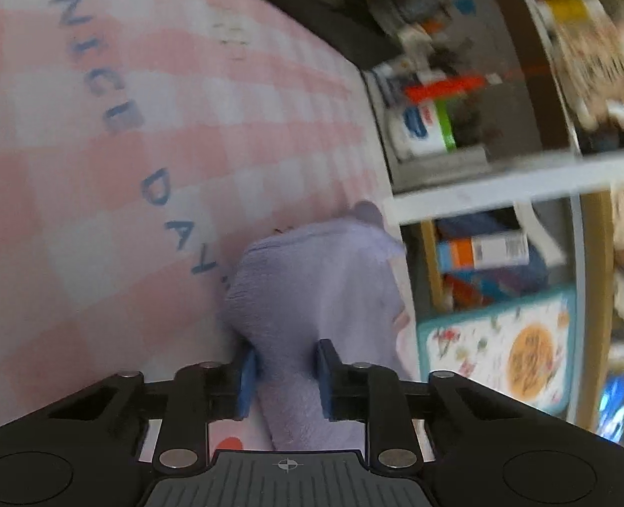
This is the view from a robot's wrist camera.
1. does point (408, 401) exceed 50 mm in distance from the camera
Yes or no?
Yes
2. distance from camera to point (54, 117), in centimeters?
8.9 cm
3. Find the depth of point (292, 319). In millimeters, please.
133 mm
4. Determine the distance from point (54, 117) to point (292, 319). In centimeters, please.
10.7 cm
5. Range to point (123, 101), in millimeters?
116 mm
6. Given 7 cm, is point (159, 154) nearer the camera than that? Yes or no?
No
